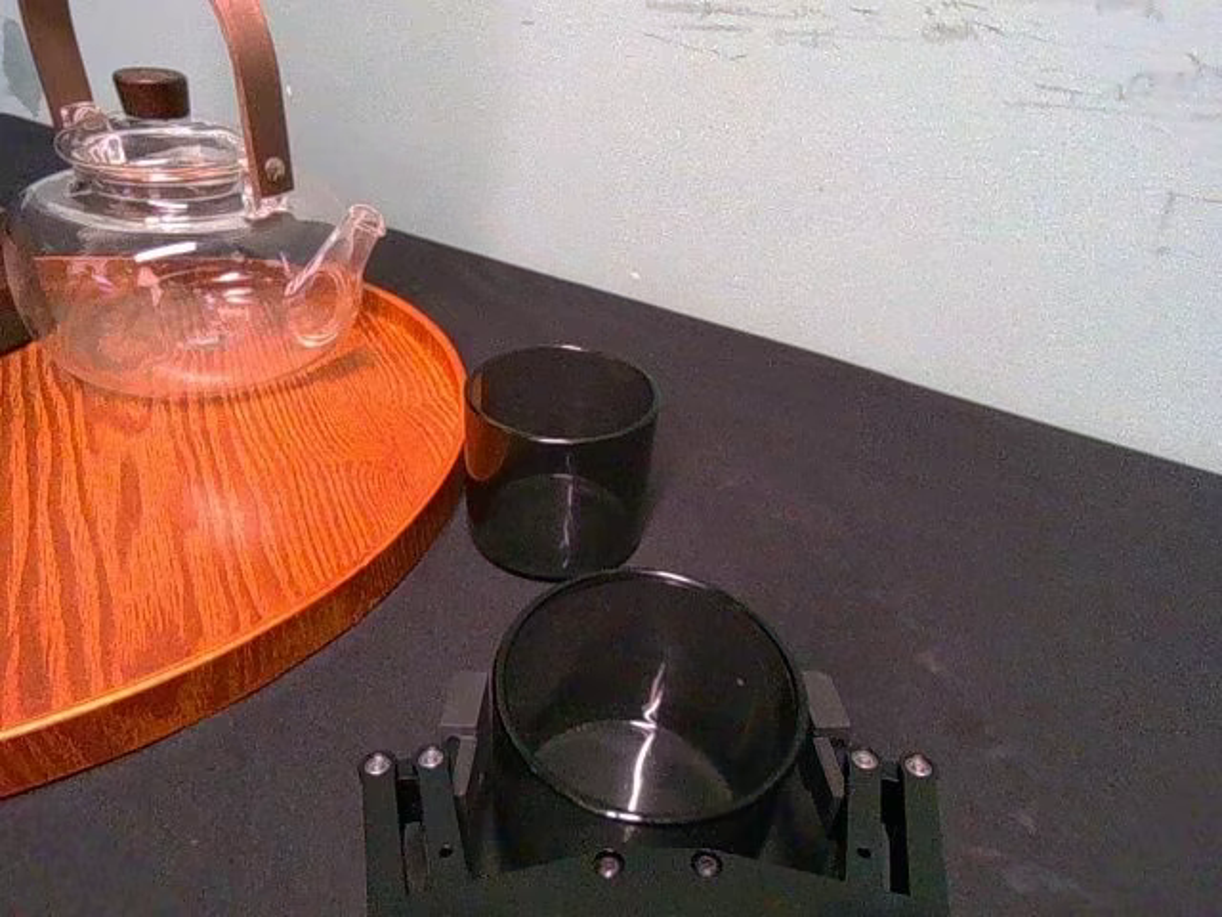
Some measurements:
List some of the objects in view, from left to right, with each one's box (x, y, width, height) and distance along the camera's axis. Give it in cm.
round wooden tray: [0, 287, 464, 510]; 25.0 cm
clear glass teapot: [4, 0, 382, 397]; 29.5 cm

